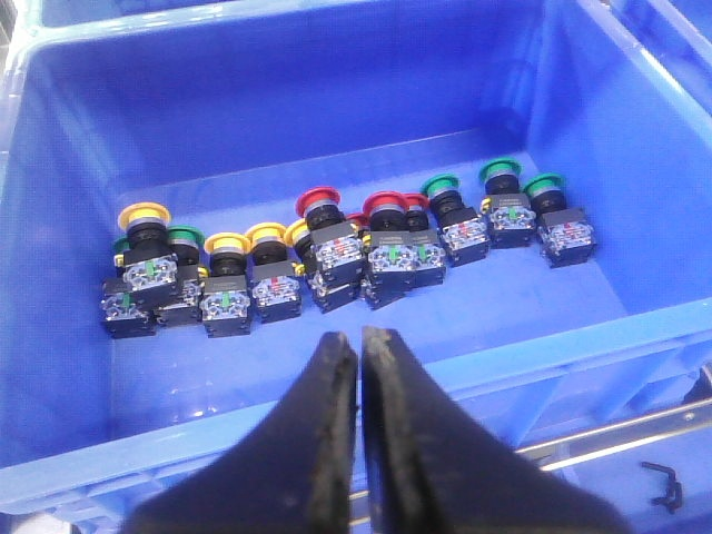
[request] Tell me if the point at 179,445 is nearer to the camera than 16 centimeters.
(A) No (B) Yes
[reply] A
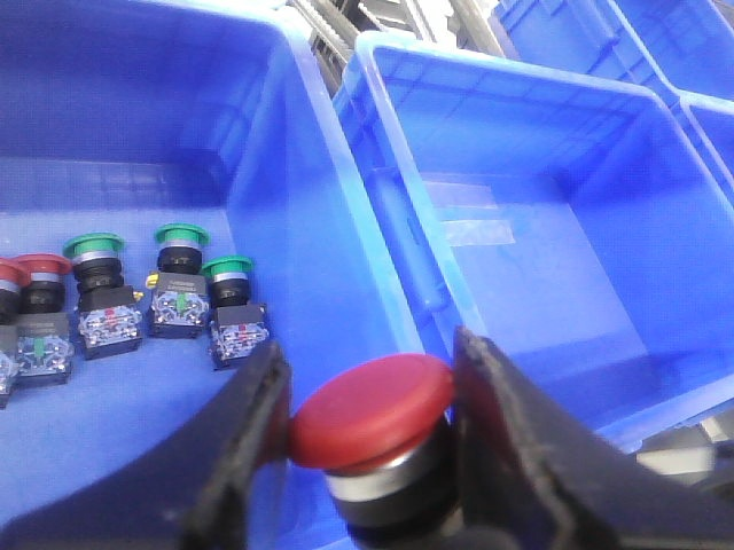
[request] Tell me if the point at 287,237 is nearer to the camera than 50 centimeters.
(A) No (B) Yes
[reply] B
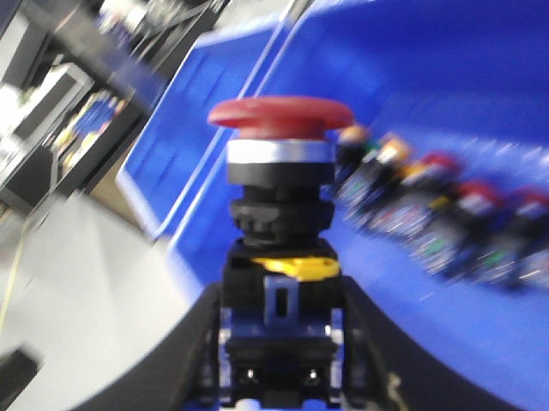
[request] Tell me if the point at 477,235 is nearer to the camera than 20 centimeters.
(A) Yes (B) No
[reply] B
